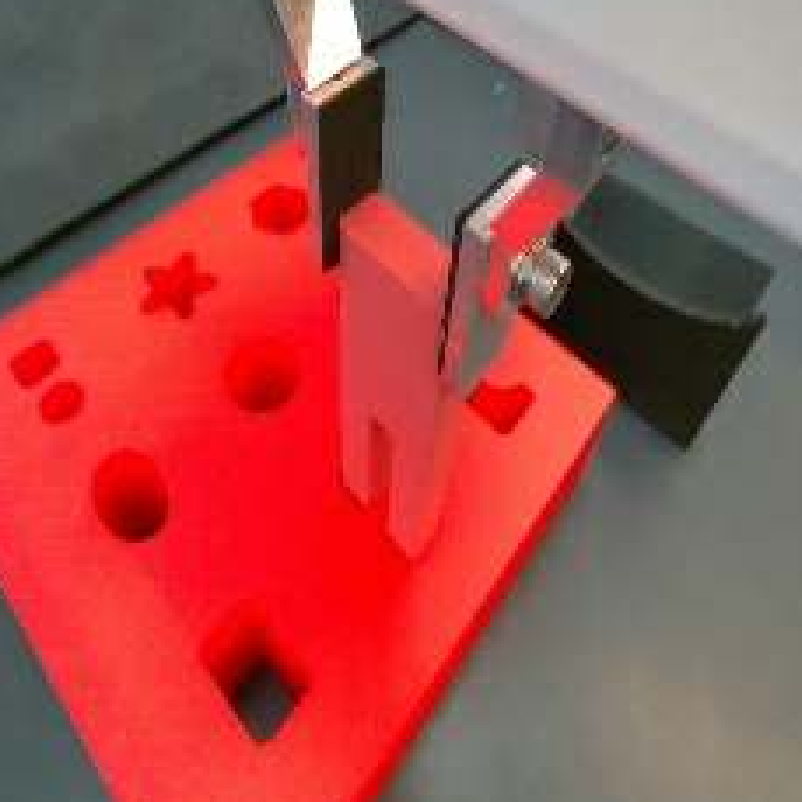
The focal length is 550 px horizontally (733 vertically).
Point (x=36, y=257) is zero centimetres above the tabletop.
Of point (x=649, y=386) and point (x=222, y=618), point (x=222, y=618) is higher.
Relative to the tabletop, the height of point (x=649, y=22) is twenty-one centimetres.
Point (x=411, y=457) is nine centimetres above the tabletop.
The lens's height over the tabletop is twenty-three centimetres.
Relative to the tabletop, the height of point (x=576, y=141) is eighteen centimetres.
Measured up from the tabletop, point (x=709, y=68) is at twenty-one centimetres.
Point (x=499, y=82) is zero centimetres above the tabletop.
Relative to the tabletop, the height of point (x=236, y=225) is five centimetres.
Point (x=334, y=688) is five centimetres above the tabletop.
